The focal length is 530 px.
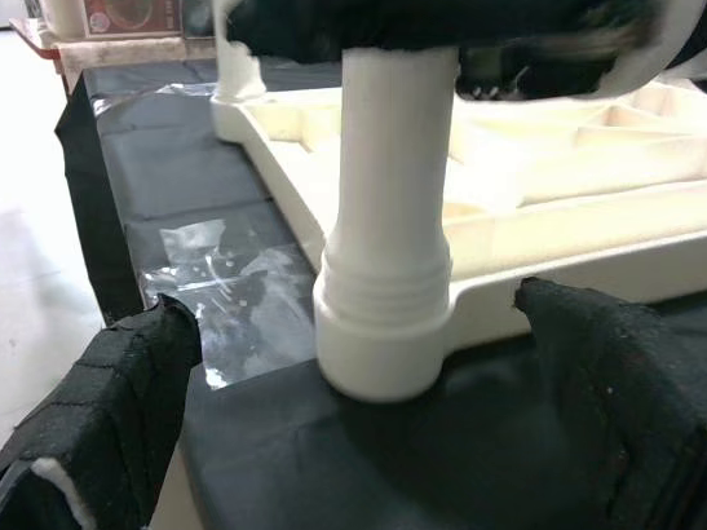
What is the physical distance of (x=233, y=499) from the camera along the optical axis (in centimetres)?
17.2

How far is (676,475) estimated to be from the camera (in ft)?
0.21

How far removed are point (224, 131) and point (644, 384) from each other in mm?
439

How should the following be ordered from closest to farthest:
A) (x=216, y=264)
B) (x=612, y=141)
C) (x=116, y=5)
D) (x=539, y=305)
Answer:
(x=539, y=305) → (x=216, y=264) → (x=612, y=141) → (x=116, y=5)

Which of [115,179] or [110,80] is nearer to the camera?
[115,179]

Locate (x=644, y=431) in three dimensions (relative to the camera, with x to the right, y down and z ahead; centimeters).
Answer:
(3.7, 2.1, 6.9)

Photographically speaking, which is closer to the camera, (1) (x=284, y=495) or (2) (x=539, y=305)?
(2) (x=539, y=305)

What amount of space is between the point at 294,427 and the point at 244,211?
0.19 m

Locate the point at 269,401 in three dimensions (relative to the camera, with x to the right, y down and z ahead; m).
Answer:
(-0.033, 0.054, 0.206)

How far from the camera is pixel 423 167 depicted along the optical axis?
168 mm

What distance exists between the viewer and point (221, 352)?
0.23 m

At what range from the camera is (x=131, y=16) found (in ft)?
3.28

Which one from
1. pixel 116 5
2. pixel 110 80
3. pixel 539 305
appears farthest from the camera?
pixel 116 5

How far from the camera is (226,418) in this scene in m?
0.20

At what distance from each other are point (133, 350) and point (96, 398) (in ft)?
0.04

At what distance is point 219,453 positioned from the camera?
0.19 m

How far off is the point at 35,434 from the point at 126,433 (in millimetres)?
12

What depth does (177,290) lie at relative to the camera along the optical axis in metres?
0.27

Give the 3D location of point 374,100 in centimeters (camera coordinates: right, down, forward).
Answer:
(0.6, -4.9, 15.6)

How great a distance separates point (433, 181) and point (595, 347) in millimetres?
101

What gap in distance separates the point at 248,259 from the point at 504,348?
0.15m

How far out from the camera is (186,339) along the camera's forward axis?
0.10 metres

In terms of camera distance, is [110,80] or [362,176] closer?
[362,176]
